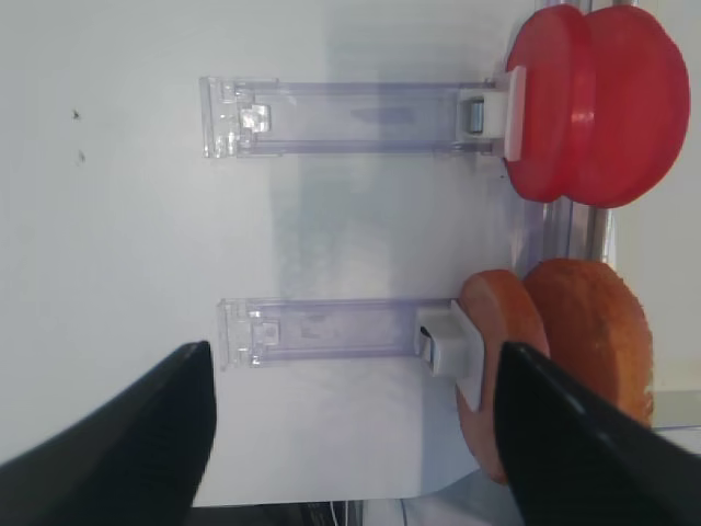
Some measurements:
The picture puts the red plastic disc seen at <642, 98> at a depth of 0.21 m.
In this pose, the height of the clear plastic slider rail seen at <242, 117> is 0.05 m.
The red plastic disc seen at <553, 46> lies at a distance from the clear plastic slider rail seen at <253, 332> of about 0.20 m.
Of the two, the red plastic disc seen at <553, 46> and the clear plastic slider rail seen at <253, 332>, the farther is the clear plastic slider rail.
